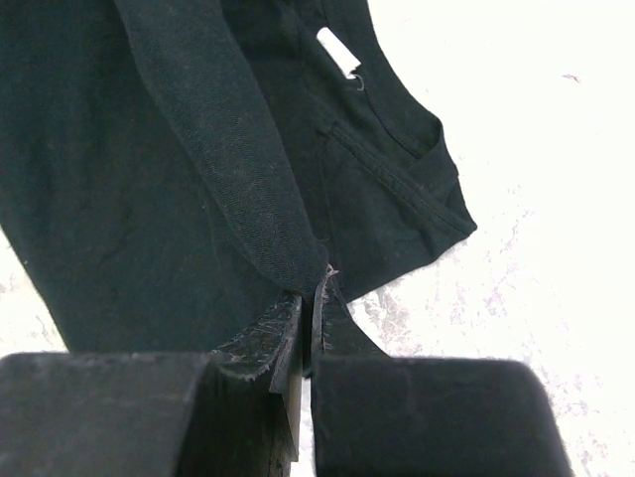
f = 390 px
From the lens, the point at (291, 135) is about 0.239m away.
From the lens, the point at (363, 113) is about 0.243m away.
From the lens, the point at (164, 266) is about 0.239m away.
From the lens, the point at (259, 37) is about 0.233m away.
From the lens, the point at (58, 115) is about 0.231m away.
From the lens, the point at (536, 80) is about 0.260m away.
